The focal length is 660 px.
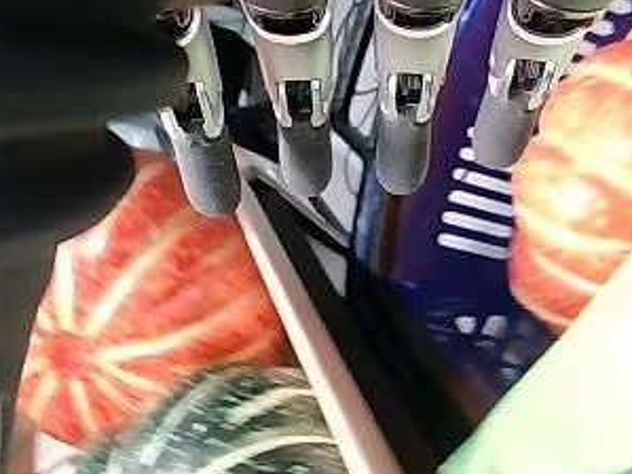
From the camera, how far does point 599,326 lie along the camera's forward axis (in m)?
0.291

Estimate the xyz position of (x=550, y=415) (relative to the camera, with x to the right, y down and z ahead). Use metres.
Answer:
(0.101, 0.076, 0.277)

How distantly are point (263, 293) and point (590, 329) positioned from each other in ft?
0.704

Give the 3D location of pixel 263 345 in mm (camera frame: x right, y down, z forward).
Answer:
(-34, 68, 421)

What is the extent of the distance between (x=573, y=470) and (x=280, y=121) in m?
0.188

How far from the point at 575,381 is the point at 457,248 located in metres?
0.237

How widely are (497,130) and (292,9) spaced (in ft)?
0.185

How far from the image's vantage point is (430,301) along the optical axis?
51.2 cm

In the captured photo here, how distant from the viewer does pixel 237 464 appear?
1.043 feet

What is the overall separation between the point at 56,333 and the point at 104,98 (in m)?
0.408

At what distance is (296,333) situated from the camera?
35.6cm

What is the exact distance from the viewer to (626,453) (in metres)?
0.255

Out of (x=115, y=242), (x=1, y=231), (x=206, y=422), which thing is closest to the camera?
(x=1, y=231)

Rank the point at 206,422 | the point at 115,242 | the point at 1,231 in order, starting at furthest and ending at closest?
the point at 115,242 > the point at 206,422 > the point at 1,231

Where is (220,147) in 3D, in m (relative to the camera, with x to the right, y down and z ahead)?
(-0.021, -0.019, 0.154)

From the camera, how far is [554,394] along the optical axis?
0.283 meters

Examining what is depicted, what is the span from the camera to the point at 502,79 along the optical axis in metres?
0.152

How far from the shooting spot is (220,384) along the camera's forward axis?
363 millimetres

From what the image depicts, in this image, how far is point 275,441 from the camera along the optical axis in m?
0.323

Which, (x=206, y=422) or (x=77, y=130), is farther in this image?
(x=206, y=422)

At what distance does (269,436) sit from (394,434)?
0.063 metres
